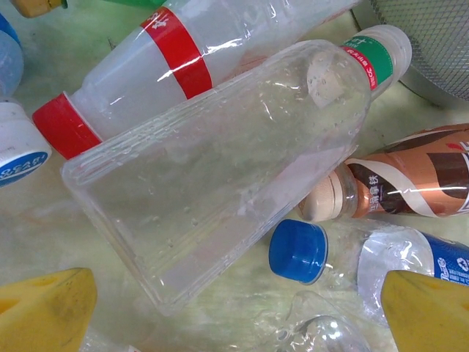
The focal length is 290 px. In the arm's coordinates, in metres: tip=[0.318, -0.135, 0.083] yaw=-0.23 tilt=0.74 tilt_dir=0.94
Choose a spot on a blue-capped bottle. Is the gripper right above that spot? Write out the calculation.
Blue-capped bottle: at (349, 258)
Going straight down, the gripper lands at: (235, 264)
Gap right in the picture: about 0.072 m
Gap up in the picture: about -0.004 m
Picture right, in the arm's axes = (cos(yaw), sin(yaw)) = (cos(-0.23), sin(-0.23)) = (0.974, -0.228)
Picture up, in the arm's axes = (-sin(yaw), cos(yaw)) = (0.228, 0.974)
Move = gap right * picture right + gap up * picture up = 0.072 * (0.974, -0.228) + (-0.004) * (0.228, 0.974) = (0.069, -0.020) m
Goal = tip + move = (0.318, -0.135) + (0.069, -0.020) = (0.387, -0.155) m
Length of the move = sqrt(0.069^2 + (-0.020)^2) = 0.072 m
Lined up (within 0.02 m)? 0.072 >= 0.02, so no
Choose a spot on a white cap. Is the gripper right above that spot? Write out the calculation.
White cap: at (25, 149)
Going straight down, the gripper lands at: (235, 264)
Gap right in the picture: about -0.073 m
Gap up in the picture: about 0.039 m
Picture right, in the arm's axes = (cos(yaw), sin(yaw)) = (cos(-0.23), sin(-0.23)) = (0.974, -0.228)
Picture up, in the arm's axes = (-sin(yaw), cos(yaw)) = (0.228, 0.974)
Move = gap right * picture right + gap up * picture up = -0.073 * (0.974, -0.228) + 0.039 * (0.228, 0.974) = (-0.062, 0.055) m
Goal = tip + move = (0.318, -0.135) + (-0.062, 0.055) = (0.256, -0.080) m
Length of the move = sqrt((-0.062)^2 + 0.055^2) = 0.083 m
Lined up (within 0.02 m)? 0.083 >= 0.02, so no
